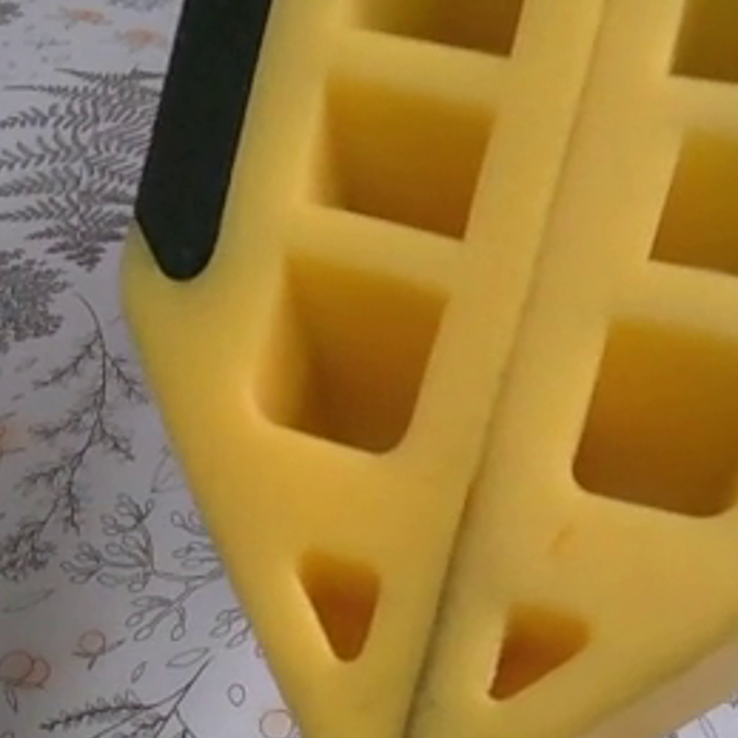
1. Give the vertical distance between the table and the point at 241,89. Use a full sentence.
Relative to the table, the height of the point at 241,89 is 21 centimeters.
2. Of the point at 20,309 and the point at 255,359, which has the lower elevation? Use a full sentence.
The one that's lower is the point at 20,309.
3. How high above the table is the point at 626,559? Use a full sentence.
The point at 626,559 is 20 centimeters above the table.
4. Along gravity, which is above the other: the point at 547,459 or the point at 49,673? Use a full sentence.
The one that's higher is the point at 547,459.
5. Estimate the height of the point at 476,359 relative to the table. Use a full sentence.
Relative to the table, the height of the point at 476,359 is 20 centimeters.
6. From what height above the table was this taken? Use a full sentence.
The camera is 24 centimeters above the table.
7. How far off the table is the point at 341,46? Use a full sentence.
Relative to the table, the height of the point at 341,46 is 21 centimeters.
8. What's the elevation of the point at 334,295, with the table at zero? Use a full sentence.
Relative to the table, the height of the point at 334,295 is 20 centimeters.
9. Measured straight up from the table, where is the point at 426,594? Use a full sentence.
Relative to the table, the height of the point at 426,594 is 19 centimeters.
